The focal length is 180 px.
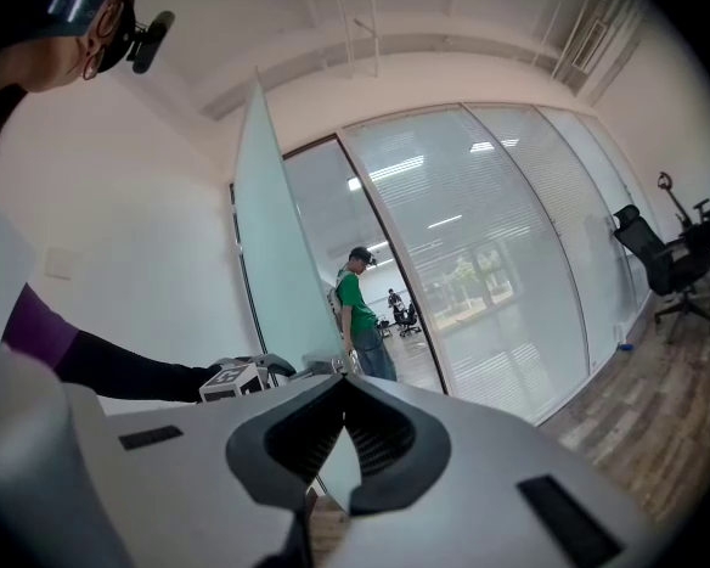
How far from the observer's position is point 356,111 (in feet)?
3.491

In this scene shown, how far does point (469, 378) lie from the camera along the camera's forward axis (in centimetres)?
83.7

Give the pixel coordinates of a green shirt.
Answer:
(358, 311)

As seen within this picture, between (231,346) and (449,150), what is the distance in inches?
69.65

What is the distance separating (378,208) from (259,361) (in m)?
0.945

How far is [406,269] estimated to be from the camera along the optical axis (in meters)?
0.925

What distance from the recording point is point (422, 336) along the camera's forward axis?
916 millimetres

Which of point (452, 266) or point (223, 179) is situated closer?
point (452, 266)

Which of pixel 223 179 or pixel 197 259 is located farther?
pixel 223 179

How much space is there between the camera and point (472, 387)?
828mm

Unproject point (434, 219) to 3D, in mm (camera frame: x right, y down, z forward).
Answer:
(446, -357, 954)

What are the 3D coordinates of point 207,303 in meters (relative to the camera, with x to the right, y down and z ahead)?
(-0.708, 0.096, 0.730)

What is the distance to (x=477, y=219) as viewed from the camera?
3.076ft

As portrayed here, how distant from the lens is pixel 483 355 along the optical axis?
2.780ft

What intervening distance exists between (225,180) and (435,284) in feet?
5.415

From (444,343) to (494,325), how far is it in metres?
0.309

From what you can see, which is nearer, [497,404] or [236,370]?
[236,370]

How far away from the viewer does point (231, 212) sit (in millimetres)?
1085

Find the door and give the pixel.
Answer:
(275, 275)
